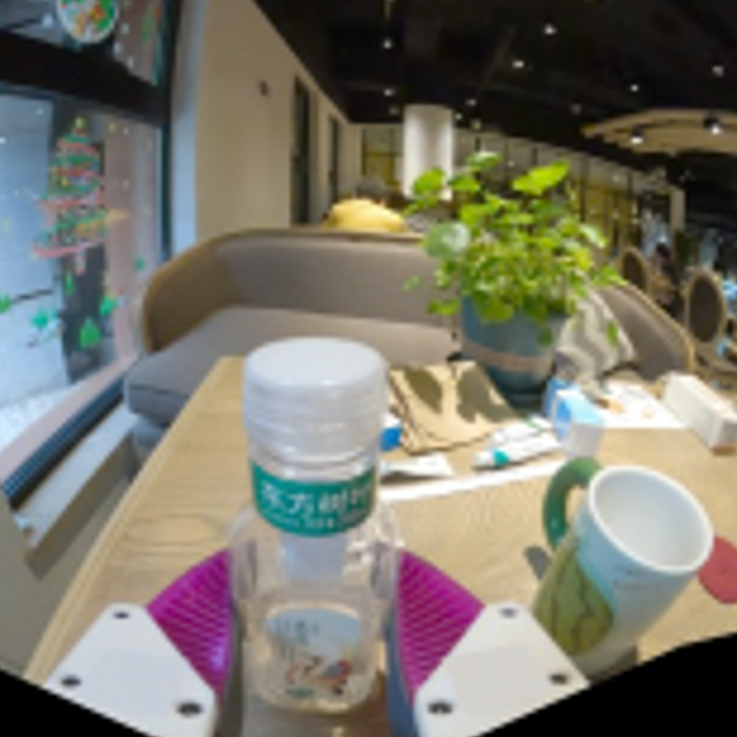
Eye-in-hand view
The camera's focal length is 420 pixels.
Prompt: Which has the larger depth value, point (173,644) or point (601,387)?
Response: Point (601,387).

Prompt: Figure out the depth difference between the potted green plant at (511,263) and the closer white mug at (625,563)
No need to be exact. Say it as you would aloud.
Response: Eleven inches.

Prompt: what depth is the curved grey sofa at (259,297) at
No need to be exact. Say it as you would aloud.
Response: Fifty-five inches.

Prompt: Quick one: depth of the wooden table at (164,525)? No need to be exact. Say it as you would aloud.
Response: Ten inches.

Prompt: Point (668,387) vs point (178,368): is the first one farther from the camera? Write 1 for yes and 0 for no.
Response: 0

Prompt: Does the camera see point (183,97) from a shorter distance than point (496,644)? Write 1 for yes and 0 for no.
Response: 0

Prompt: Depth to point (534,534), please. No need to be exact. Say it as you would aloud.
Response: Eleven inches.

